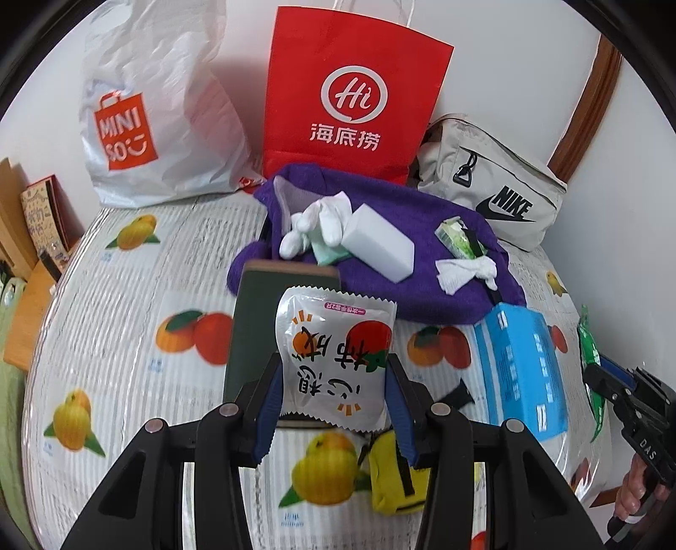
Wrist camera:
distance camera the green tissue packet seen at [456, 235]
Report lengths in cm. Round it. 34 centimeters
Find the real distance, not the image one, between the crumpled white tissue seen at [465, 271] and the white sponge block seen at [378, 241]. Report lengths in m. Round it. 0.14 meters
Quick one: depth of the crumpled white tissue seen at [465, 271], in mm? 307 millimeters
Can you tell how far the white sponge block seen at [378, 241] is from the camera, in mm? 259 millimeters
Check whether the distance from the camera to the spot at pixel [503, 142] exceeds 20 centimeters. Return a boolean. true
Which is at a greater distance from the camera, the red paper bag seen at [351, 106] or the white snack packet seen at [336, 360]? the red paper bag
